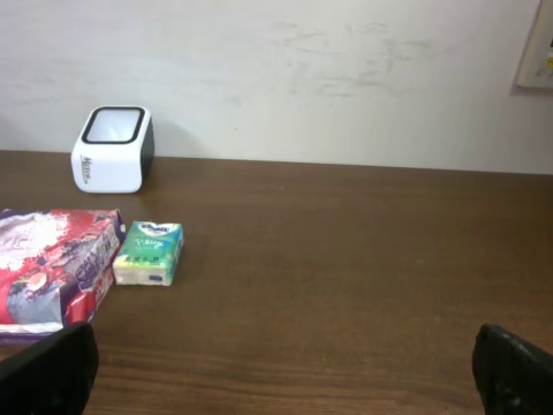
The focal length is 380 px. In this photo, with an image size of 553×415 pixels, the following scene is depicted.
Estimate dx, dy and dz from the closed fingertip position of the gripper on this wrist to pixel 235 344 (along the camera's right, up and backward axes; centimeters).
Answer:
(-3.4, -7.5, -20.7)

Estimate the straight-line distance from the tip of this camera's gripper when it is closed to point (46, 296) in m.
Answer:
0.239

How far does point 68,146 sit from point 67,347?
0.653 metres

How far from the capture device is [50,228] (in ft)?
1.075

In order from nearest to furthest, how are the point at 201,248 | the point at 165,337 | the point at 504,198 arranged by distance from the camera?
the point at 165,337
the point at 201,248
the point at 504,198

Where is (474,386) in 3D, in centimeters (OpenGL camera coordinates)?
(14.7, -13.3, -27.4)

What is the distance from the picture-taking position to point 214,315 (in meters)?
0.328

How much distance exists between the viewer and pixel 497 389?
0.275ft

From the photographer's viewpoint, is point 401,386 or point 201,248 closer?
point 401,386

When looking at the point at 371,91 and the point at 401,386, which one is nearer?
the point at 401,386

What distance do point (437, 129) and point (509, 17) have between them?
0.179 metres

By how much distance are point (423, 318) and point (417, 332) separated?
0.062ft

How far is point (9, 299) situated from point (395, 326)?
0.987ft

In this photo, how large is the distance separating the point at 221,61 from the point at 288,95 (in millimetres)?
113

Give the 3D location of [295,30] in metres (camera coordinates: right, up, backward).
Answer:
(0.028, 0.257, -0.540)

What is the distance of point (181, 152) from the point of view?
0.641 m

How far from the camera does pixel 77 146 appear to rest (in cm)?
49.6

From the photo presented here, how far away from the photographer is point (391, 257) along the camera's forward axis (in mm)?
411

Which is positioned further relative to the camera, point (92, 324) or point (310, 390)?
point (92, 324)

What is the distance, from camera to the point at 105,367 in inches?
10.98

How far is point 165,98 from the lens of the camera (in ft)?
1.956

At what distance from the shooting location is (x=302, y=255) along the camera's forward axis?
1.343ft

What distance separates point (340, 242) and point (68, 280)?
0.906 feet

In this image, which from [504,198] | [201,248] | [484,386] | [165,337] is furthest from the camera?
[504,198]

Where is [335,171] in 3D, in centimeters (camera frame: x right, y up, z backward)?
(9.8, 6.0, -61.3)

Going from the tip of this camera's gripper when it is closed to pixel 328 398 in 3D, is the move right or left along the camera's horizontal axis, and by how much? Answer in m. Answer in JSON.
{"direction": "right", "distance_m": 0.036}

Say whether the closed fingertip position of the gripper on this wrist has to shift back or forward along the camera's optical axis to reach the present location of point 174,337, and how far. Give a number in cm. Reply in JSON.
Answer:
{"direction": "forward", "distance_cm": 21.0}
